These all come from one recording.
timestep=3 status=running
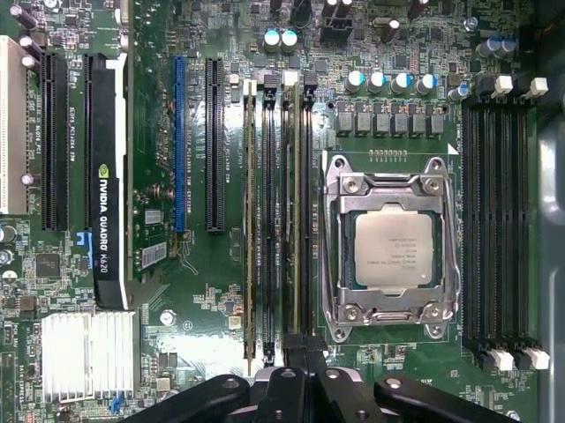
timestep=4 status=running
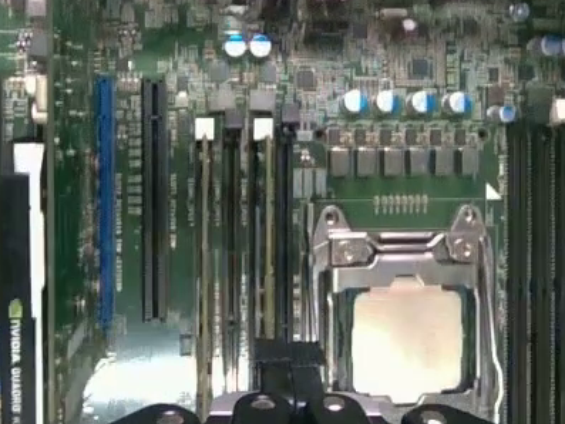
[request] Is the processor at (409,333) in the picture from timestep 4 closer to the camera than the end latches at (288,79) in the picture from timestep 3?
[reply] No.
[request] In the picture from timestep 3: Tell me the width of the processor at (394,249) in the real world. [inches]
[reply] 1.7
